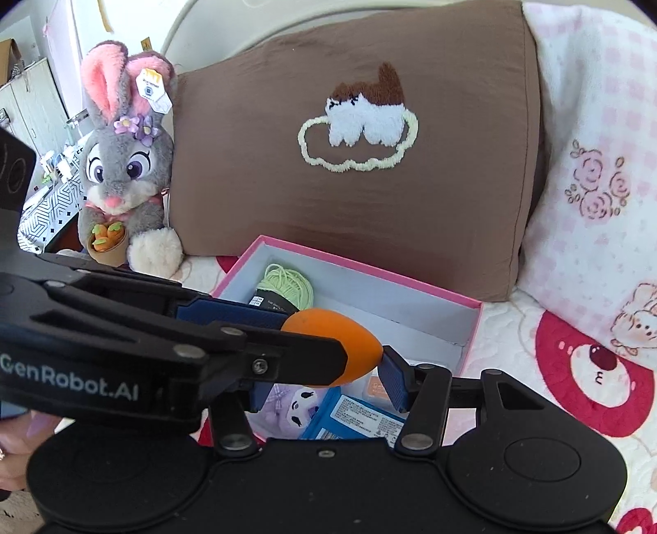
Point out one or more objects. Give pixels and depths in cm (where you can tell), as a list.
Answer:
- orange sponge [347,349]
- grey plush rabbit [123,173]: 43.0 cm
- box [357,271]: 33.4 cm
- small lilac toy [294,405]: 31.9 cm

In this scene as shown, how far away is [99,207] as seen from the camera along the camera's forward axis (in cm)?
45.3

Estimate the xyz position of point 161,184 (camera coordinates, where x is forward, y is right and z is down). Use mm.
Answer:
(517, -321, -198)

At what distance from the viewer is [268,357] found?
9.5 centimetres

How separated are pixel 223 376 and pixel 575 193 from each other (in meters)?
0.331

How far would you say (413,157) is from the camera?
0.277 m

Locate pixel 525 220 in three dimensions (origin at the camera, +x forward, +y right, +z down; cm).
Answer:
(29.0, 22.8, -7.3)

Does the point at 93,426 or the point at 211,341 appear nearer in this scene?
the point at 93,426

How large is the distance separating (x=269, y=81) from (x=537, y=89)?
334 mm

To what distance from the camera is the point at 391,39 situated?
0.235 meters

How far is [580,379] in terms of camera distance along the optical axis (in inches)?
10.45

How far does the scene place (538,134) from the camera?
225 millimetres

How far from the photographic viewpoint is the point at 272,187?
396 millimetres

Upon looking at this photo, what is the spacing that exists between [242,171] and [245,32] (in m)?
0.275

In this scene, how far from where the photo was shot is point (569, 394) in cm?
26.2

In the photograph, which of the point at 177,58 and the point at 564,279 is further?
the point at 177,58

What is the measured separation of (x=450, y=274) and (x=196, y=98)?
50.7 centimetres

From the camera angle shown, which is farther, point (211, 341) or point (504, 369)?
point (504, 369)
